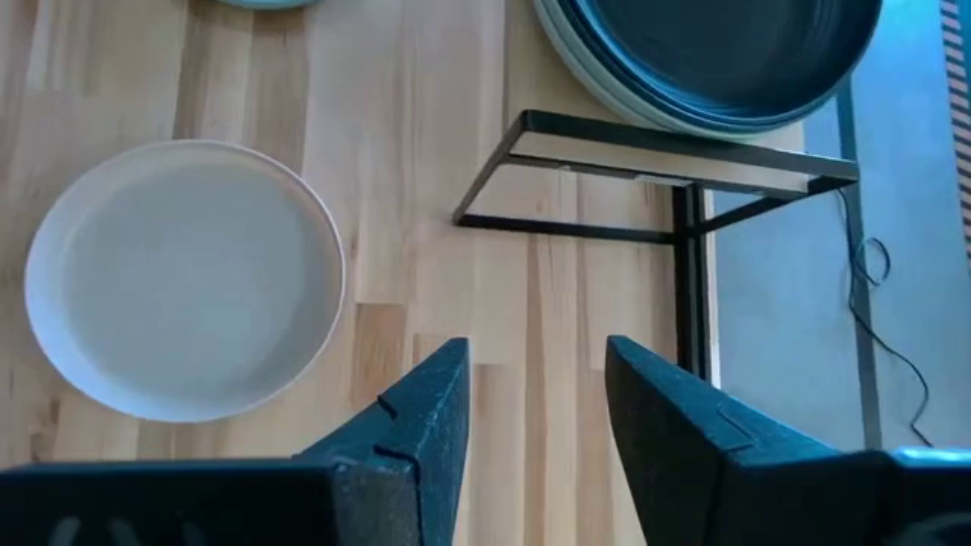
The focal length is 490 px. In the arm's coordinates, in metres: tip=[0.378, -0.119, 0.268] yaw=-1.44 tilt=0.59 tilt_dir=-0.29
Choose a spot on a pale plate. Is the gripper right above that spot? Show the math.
Pale plate: pixel (184, 288)
Going straight down, the gripper lands at: (411, 360)
Error right in the picture ≈ -0.157 m
Error up in the picture ≈ 0.047 m
Picture right, in the arm's axes = (cos(yaw), sin(yaw)) = (cos(-1.44), sin(-1.44)) = (0.130, -0.991)
Picture up, in the arm's axes = (-sin(yaw), cos(yaw)) = (0.991, 0.130)
Move = error right × picture right + error up × picture up = -0.157 × (0.130, -0.991) + 0.047 × (0.991, 0.130) = (0.026, 0.162) m
Goal = tip + move = (0.378, -0.119) + (0.026, 0.162) = (0.404, 0.043) m
Length of the move = √(0.026² + 0.162²) = 0.164 m
Lined up (within 0.02 m)? 0.164 ≥ 0.02, so no
